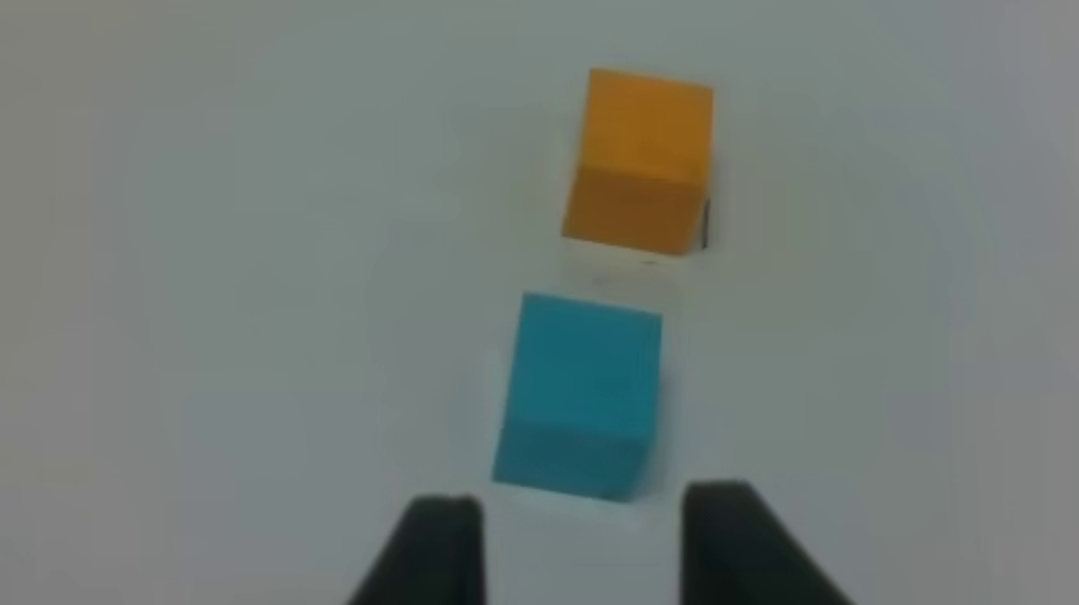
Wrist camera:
Determine the physical width of the light blue cube at 577,396. I need it in cm. Digits only. -> 4.0
the orange cube at 642,161 how wide
I need it in cm. Digits only. -> 4.1
